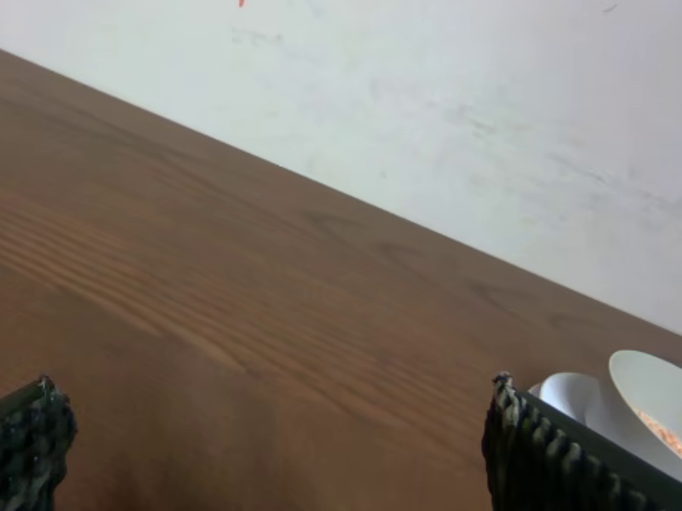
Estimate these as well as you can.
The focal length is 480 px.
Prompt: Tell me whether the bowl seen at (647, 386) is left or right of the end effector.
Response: right

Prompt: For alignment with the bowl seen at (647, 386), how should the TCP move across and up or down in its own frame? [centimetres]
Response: 27.4 cm to the right, 18.3 cm down

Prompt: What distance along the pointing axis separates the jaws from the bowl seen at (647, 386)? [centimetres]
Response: 20.5 cm

